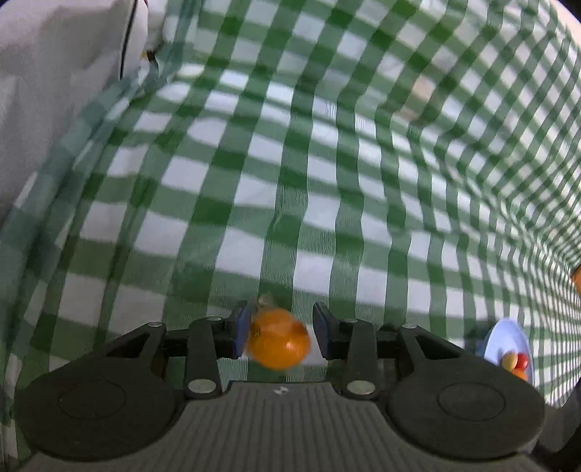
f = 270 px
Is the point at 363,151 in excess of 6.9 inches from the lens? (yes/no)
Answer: yes
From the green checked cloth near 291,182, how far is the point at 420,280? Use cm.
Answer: 16 centimeters
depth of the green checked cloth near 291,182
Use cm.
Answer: 24 centimeters
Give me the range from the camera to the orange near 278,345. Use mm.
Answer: 138 millimeters
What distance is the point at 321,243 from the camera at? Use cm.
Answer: 22 centimeters
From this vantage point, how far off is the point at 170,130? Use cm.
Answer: 22 centimeters
